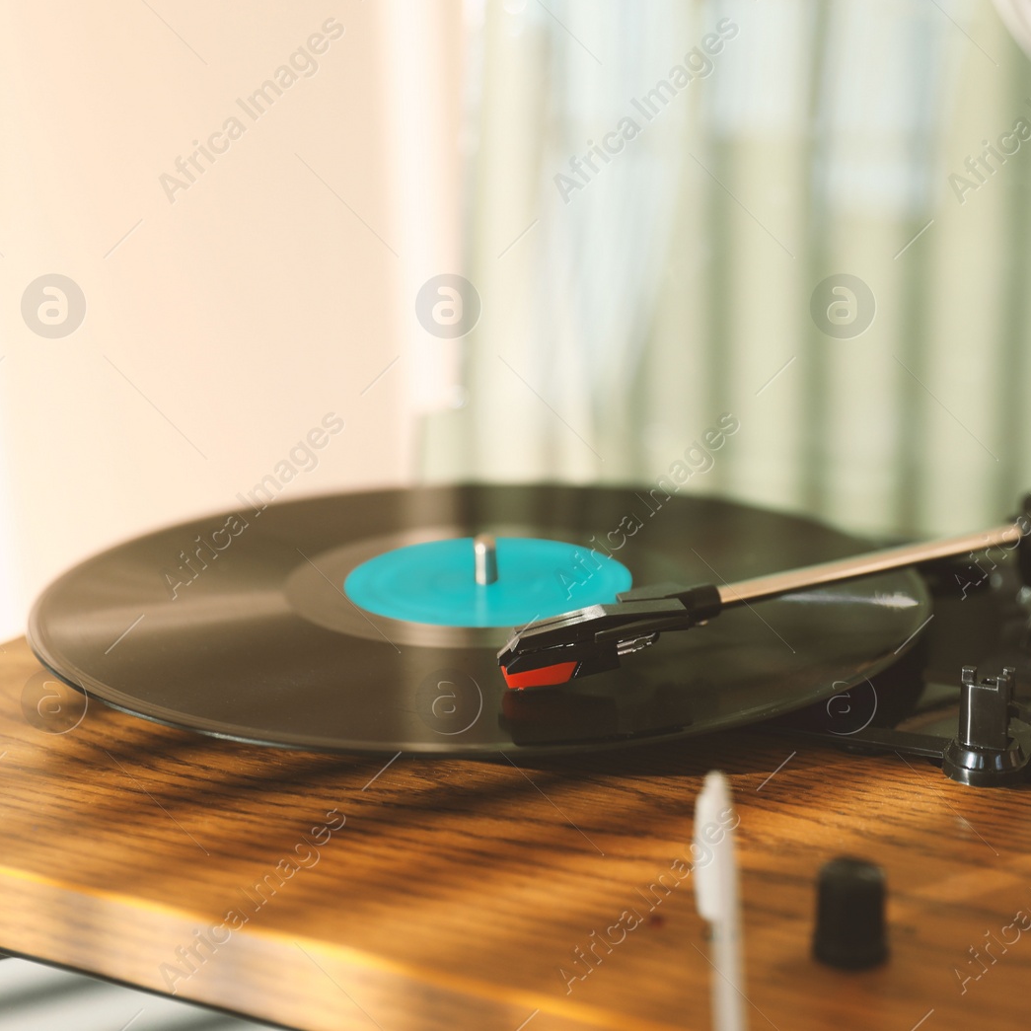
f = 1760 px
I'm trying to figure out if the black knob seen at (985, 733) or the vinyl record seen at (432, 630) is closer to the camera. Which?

black knob

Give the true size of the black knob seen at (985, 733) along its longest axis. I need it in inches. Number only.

1.2

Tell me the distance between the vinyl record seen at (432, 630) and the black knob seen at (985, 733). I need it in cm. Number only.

18.9

